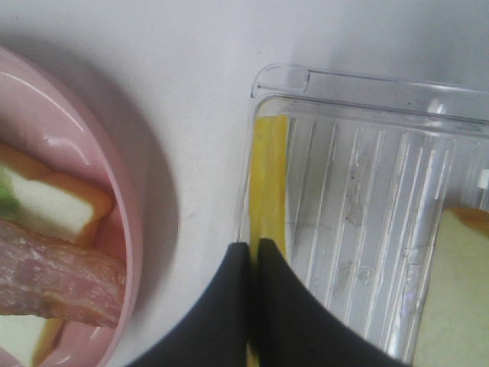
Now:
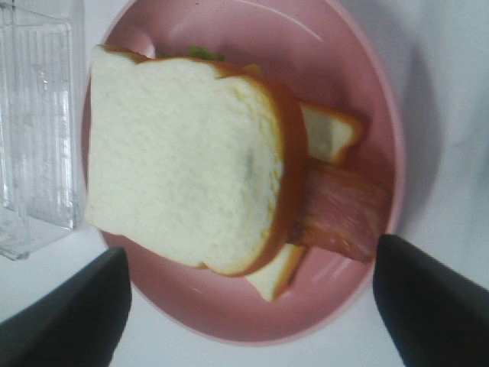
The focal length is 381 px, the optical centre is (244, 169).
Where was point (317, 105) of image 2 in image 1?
[64, 182]
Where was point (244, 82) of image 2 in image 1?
out of view
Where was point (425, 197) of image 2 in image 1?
[169, 259]
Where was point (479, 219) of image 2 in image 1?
[207, 275]
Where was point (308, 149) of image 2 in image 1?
[53, 227]
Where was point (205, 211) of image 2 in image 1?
out of view
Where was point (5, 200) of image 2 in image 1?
out of view
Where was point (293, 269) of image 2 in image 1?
[53, 335]
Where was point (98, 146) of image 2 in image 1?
out of view
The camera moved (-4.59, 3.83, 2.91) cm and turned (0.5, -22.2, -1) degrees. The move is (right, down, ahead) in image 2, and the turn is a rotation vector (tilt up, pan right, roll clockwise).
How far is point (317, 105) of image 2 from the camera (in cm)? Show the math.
Same point in image 1: (64, 182)
Lens distortion: small
Corrected for the turn = (64, 182) rotated by (-0.5, 22.2, 1) degrees = (223, 182)
Shift in x = 223 - 317 = -94 px
Pixels from centre = 223 - 244 = -21 px
Depth = (focal length · move right - pixels from centre · move ahead) / shift = (381 · (-4.59) - (-21) · 2.91) / (-94) = (-1748.79 - (-61.11)) / (-94) = -1687.68 / (-94) = 18.0 cm
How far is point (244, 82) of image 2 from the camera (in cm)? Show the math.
Same point in image 1: out of view, so can't triangulate
Depth ≈ 15.9 cm
